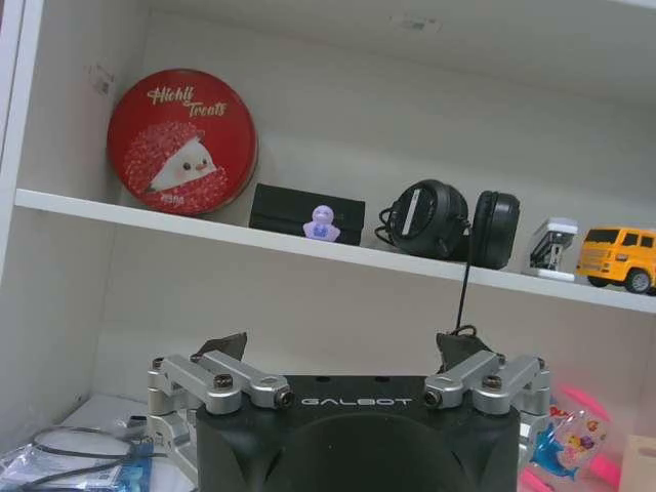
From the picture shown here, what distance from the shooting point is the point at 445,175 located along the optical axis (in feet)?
2.269

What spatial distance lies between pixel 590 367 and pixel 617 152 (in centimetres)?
38.8

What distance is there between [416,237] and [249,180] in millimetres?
290

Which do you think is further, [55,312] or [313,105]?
[313,105]

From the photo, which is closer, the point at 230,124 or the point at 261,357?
the point at 230,124

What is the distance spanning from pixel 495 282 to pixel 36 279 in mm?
548

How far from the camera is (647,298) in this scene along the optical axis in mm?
470

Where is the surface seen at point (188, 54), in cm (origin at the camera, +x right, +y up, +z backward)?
(-22.5, 32.4, -66.1)

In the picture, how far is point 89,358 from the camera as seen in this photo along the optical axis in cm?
65.5

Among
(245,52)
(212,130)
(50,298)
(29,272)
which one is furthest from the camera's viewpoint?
(245,52)

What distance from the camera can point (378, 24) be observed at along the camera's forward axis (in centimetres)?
58.2

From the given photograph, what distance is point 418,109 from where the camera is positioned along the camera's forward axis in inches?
26.91

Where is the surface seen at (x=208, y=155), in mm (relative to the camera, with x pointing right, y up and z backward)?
(-170, 140, -594)

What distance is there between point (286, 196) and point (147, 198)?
207mm

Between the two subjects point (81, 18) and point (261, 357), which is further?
point (261, 357)

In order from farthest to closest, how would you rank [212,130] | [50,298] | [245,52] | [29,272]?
[245,52] → [212,130] → [50,298] → [29,272]

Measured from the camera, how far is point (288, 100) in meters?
0.672

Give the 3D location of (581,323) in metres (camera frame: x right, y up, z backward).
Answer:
(0.462, -0.132, -0.710)

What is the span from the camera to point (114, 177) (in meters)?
0.636

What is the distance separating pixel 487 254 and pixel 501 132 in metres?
0.321

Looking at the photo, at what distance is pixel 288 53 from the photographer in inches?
26.31

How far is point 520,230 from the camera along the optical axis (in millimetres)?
703

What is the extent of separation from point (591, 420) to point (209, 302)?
0.640 metres
